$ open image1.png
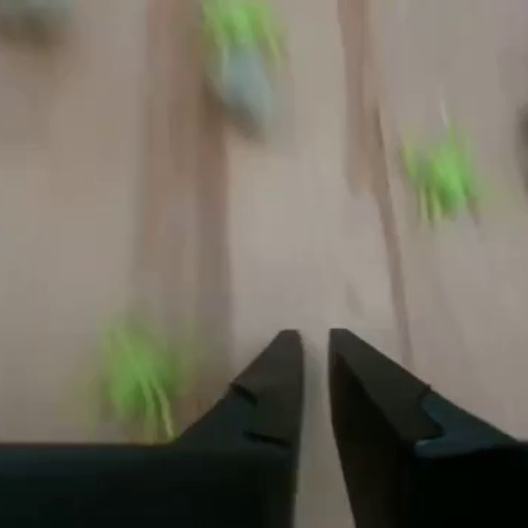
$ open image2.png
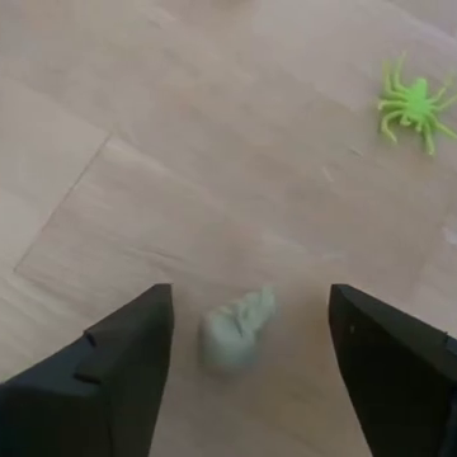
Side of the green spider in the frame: right.
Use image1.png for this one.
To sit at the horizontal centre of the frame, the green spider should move right.
